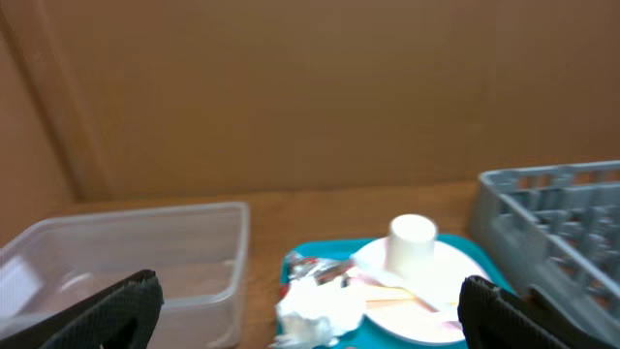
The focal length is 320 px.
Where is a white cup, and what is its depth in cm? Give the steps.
Position in the image: (412, 237)
Endpoints: (405, 279), (415, 215)
Size in pixels = √((415 − 405)² + (279 − 215)²) = 65 px
True size ≈ 8.7 cm
Distance = focal length × true size ÷ size in pixels = 320 × 8.7 ÷ 65 = 42.8 cm
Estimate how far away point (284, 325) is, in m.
0.352
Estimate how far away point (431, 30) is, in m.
0.554
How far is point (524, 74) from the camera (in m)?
0.597
